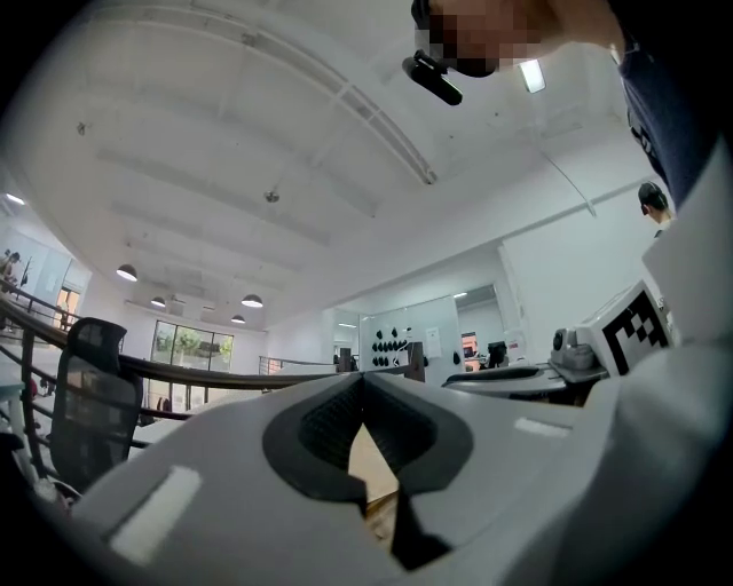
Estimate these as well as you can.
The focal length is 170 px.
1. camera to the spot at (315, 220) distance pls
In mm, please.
The depth is 3476 millimeters.
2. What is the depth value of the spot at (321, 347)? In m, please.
It's roughly 3.980 meters from the lens.
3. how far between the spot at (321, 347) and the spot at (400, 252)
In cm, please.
Looks like 289.6 centimeters.
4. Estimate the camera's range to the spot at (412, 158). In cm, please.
Close to 196.8 centimeters.
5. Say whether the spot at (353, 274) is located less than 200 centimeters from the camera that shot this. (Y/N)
N
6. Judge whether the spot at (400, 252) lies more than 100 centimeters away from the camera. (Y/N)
Y
